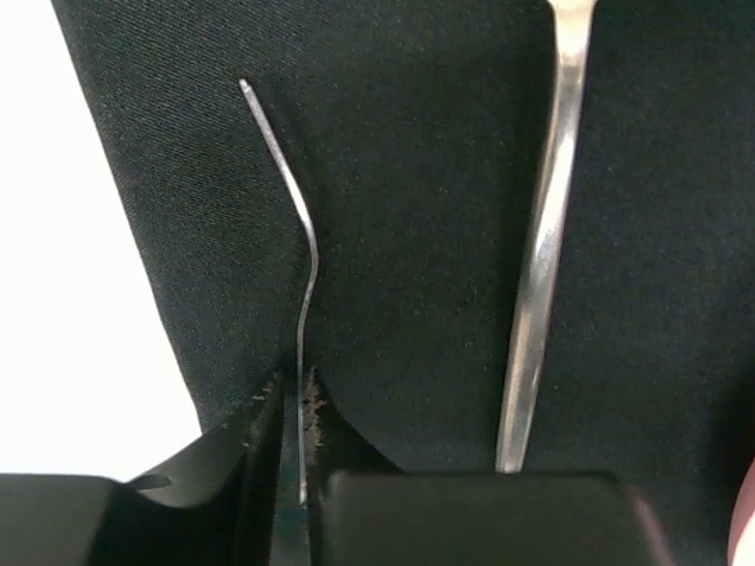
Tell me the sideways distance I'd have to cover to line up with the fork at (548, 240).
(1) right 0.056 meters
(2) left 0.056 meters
1
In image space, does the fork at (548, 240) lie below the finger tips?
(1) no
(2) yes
1
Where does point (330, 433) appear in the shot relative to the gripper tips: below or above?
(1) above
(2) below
2
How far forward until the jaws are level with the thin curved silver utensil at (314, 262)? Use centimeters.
0.8 centimeters
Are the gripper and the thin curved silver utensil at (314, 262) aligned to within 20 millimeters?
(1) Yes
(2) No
2
